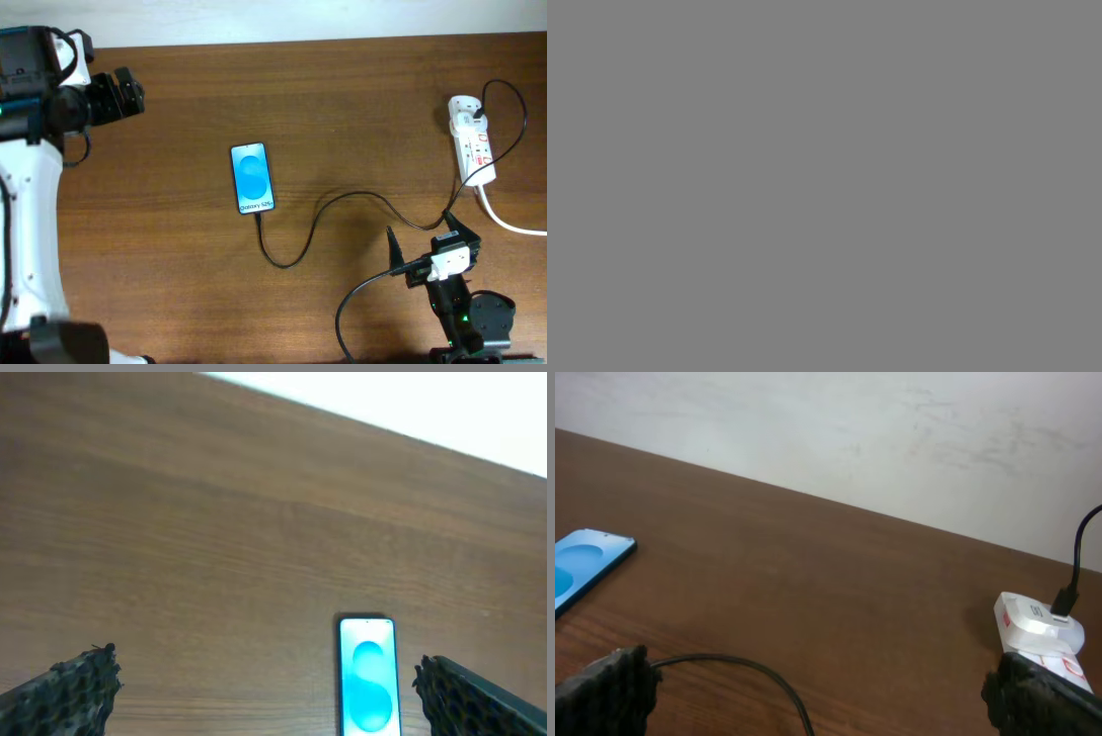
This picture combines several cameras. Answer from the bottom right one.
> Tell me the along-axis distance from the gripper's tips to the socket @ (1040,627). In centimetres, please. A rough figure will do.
20 centimetres
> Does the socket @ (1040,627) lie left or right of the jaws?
right
